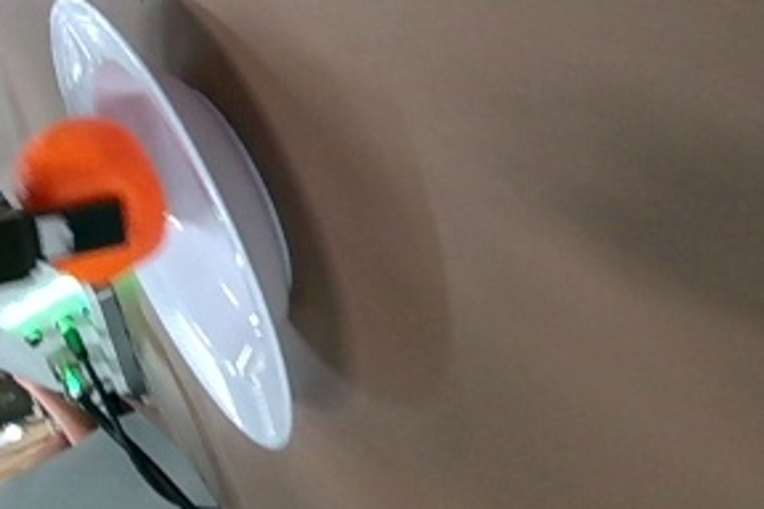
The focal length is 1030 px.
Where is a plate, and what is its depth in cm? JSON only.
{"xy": [216, 292], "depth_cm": 50.8}
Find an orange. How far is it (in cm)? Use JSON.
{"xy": [91, 194], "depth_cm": 45.1}
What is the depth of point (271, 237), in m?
0.405
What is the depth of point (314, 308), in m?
0.436
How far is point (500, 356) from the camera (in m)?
0.305
